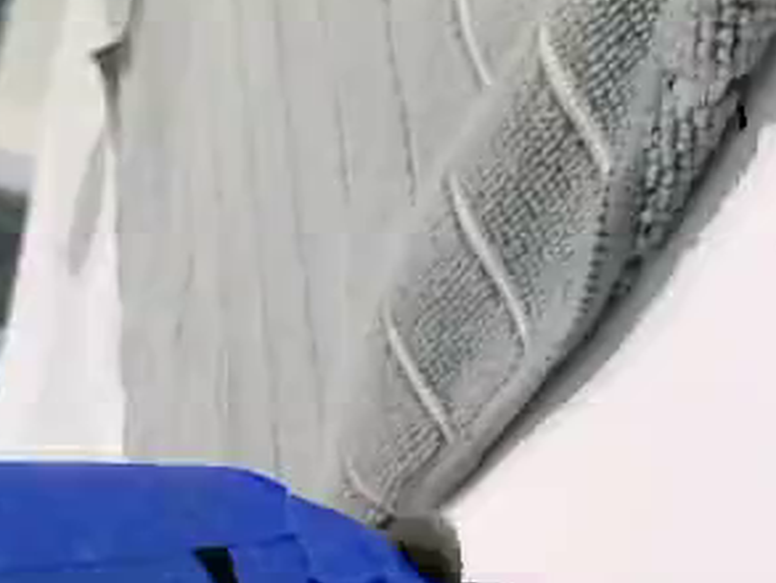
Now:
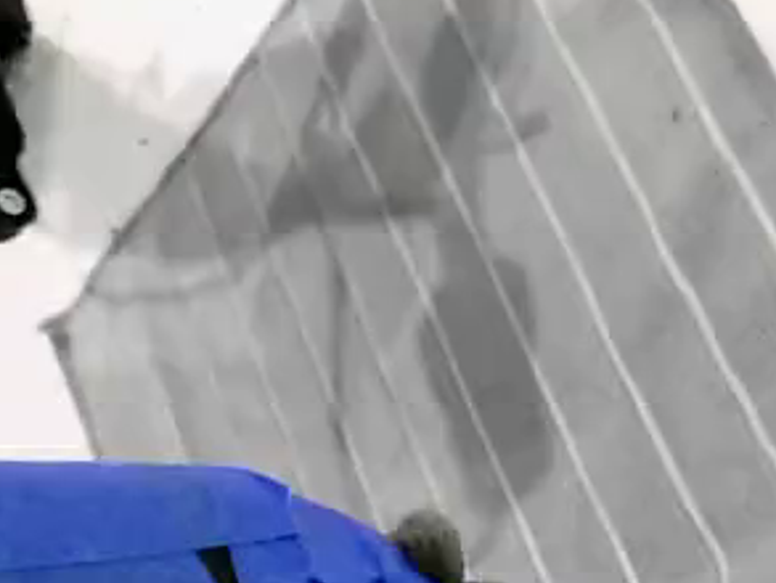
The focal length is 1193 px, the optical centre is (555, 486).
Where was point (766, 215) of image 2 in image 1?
out of view
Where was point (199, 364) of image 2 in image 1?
[167, 66]
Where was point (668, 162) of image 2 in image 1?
out of view
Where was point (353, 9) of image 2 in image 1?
out of view
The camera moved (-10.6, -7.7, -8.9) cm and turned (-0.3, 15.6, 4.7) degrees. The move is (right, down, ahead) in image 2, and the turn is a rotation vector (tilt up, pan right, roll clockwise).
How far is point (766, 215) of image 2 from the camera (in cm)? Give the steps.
Match in image 1: out of view, so can't triangulate
Depth by eye ≈ 27.1 cm
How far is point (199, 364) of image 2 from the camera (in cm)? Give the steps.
Match in image 1: (167, 66)
Lens distortion: small
Corrected for the turn = (167, 66) rotated by (0.3, -15.6, -4.7) degrees = (-280, 49)
Parallax in x = -280 - 199 = -479 px
Pixels from centre = -280 - 555 = -835 px
Depth = (focal length · move right - pixels from centre · move ahead) / parallax = (1193 · (-10.6) - (-835) · (-8.9)) / (-479) = (-12645.8 - 7431.5) / (-479) = -20077.3 / (-479) = 41.9 cm
